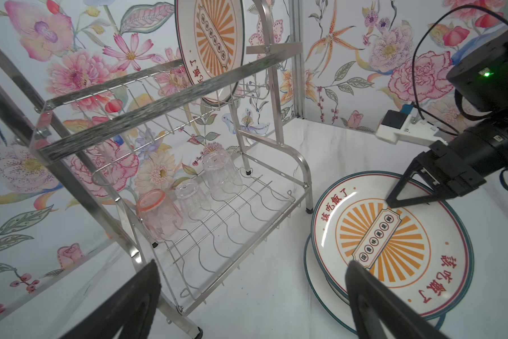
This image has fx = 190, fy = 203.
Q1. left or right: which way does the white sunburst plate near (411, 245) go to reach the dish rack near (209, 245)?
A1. left

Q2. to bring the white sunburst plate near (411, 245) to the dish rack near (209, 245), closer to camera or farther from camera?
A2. farther

